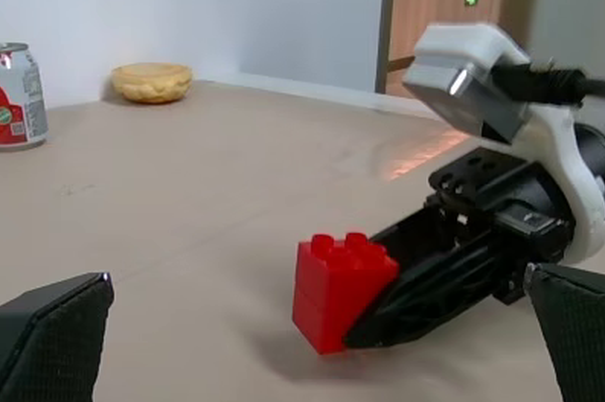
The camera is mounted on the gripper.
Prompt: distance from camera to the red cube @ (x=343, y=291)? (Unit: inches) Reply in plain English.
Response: The range from the camera to the red cube @ (x=343, y=291) is 9.2 inches.

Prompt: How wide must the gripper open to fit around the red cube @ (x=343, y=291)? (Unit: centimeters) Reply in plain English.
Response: From the image, the width of the red cube @ (x=343, y=291) is estimated at 3.7 centimeters.

